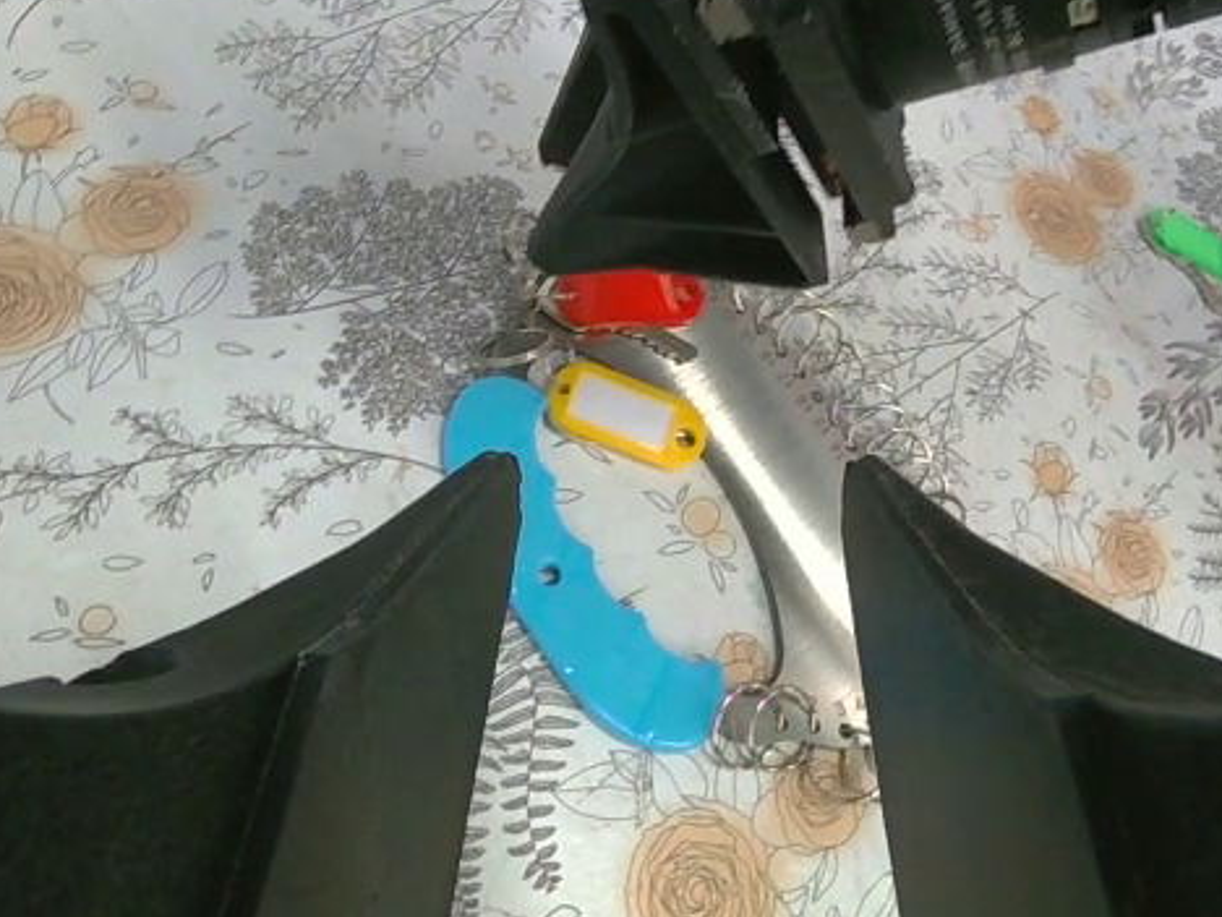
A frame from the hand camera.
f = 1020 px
1. Is it true that the green key at pixel 1178,233 is anywhere but the left half of the image?
yes
2. Would a left-to-right scan of this photo reach the yellow key at pixel 604,408 before the green key at pixel 1178,233?
yes
